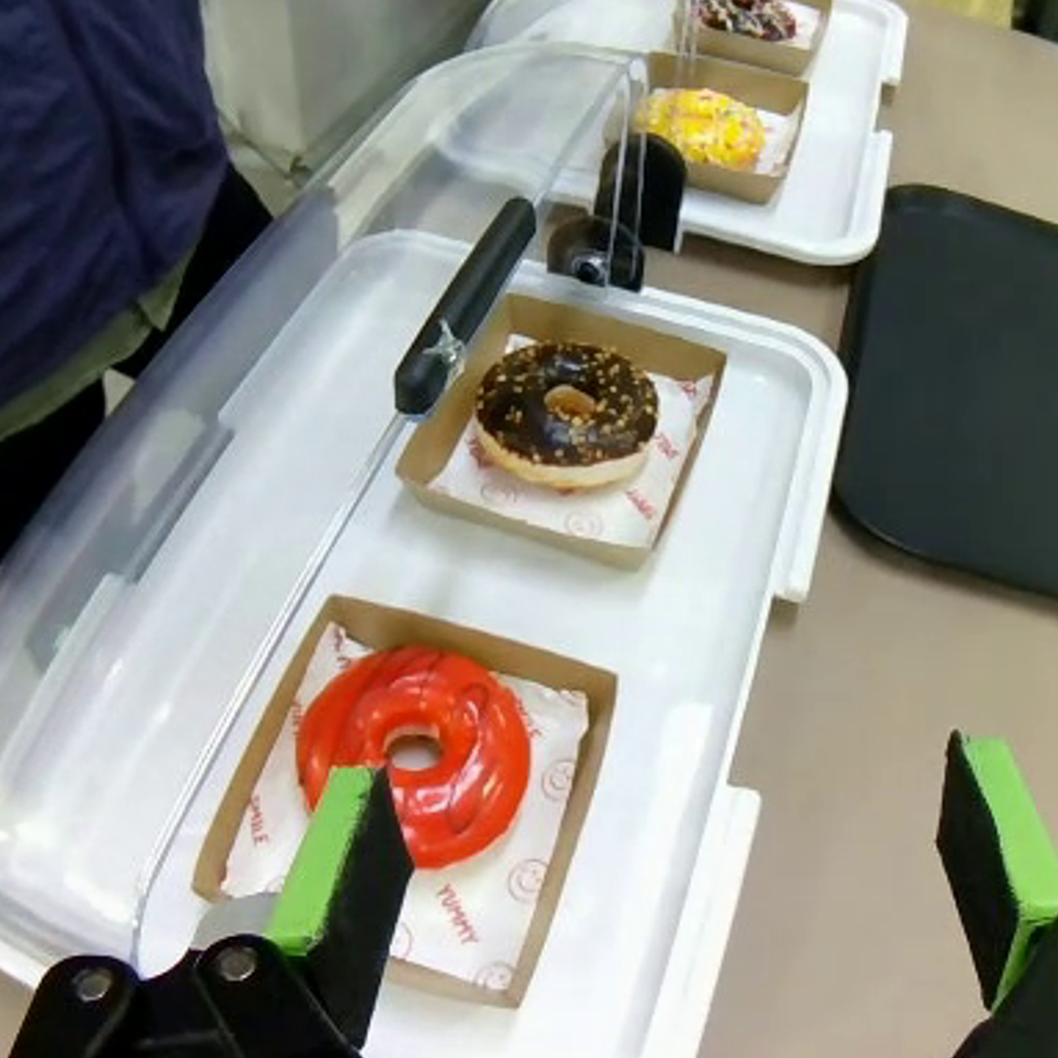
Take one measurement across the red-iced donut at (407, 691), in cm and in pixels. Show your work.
Real size ≈ 9.2 cm
Opposite edges: (319, 694), (518, 803)
Apparent size = √((518 − 319)² + (803 − 694)²) = 227 px
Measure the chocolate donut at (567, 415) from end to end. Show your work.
Real size ≈ 9.1 cm
Opposite edges: (476, 415), (656, 415)
Apparent size = 656 − 476 = 180 px
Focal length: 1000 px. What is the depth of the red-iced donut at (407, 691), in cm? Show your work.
Distance = focal length × real size / apparent size = 1000 × 9.2 / 227 = 40.5 cm
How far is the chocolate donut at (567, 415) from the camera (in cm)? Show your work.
Distance = focal length × real size / apparent size = 1000 × 9.1 / 180 = 50.6 cm
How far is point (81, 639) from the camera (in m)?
0.411
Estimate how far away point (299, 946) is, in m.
0.097
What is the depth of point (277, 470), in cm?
49.7
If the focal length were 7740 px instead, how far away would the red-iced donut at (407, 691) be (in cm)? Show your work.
Distance = focal length × real size / apparent size = 7740 × 9.2 / 227 = 313.7 cm
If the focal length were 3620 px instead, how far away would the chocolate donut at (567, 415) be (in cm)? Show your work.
Distance = focal length × real size / apparent size = 3620 × 9.1 / 180 = 183.0 cm
